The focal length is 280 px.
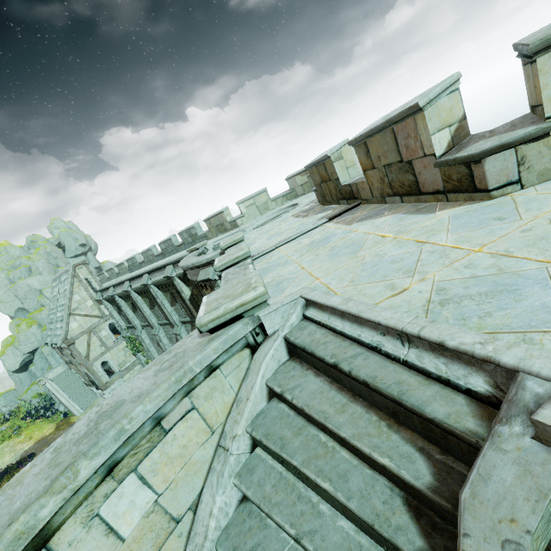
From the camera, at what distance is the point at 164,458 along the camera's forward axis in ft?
9.09

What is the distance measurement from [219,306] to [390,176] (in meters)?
4.06

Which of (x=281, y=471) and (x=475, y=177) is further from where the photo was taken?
(x=475, y=177)

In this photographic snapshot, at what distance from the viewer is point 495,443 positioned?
1.28 meters

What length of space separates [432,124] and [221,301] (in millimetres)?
3723

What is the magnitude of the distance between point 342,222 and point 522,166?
318cm

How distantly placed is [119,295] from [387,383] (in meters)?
28.0

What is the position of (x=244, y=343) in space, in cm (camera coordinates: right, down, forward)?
(-37, 82, 331)

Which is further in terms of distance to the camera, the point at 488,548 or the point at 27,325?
the point at 27,325

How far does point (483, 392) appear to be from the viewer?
1.45m

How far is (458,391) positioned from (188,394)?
252 centimetres

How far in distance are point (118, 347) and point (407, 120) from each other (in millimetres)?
32232

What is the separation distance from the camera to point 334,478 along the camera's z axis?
2.05 metres

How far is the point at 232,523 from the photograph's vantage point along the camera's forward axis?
2652 mm

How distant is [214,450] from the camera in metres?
3.14

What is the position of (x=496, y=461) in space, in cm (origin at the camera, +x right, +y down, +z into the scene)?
(101, 85, 126)

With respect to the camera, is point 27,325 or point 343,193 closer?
point 343,193

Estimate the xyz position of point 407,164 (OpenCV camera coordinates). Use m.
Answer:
(2.18, -1.83, 4.55)

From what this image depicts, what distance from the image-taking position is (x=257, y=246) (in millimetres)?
8242

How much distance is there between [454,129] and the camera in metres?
3.85

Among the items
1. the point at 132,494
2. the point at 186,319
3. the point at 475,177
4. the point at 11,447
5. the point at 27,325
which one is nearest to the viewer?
the point at 132,494

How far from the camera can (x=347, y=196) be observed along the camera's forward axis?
24.4 ft

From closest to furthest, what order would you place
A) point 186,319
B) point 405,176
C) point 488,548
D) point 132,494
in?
1. point 488,548
2. point 132,494
3. point 405,176
4. point 186,319
